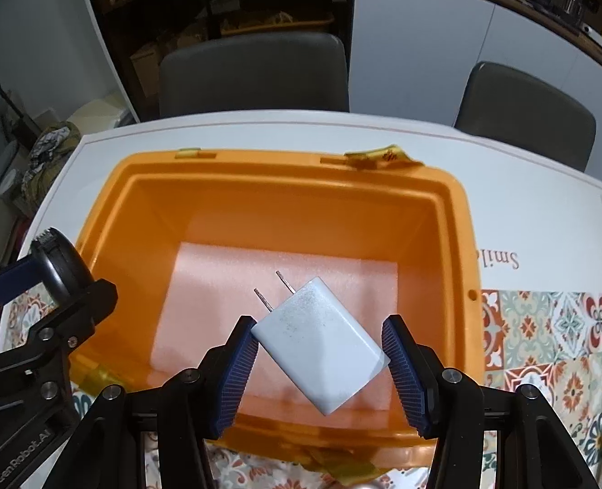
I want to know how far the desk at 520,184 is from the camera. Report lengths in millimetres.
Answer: 359
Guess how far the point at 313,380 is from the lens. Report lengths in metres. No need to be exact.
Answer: 0.09
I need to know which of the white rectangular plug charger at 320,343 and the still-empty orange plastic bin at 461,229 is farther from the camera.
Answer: still-empty orange plastic bin
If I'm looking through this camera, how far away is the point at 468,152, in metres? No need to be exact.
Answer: 0.39
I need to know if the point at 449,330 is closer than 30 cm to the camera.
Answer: yes
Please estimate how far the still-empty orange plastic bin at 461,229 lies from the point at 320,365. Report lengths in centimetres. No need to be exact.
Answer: 13
